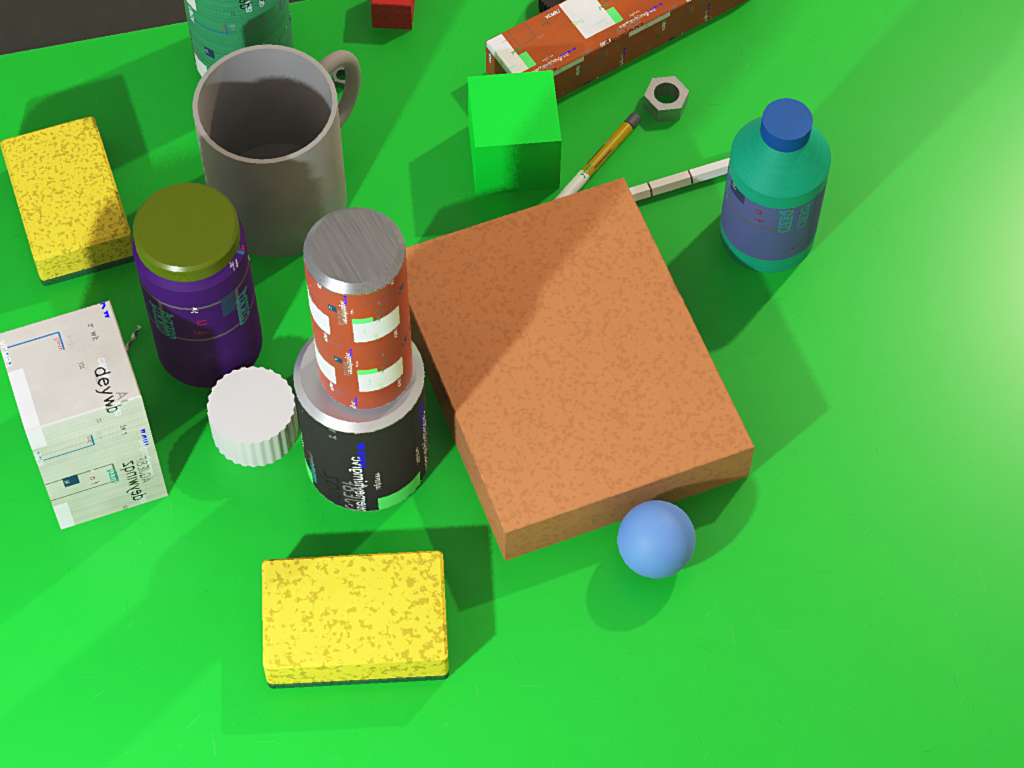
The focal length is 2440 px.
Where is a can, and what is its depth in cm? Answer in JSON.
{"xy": [359, 307], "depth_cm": 126.4}
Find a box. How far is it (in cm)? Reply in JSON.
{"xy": [83, 414], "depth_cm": 134.7}
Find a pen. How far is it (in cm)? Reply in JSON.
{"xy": [601, 155], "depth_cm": 157.2}
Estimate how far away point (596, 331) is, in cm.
147.3
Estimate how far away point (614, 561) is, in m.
1.44
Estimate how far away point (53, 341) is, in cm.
136.8
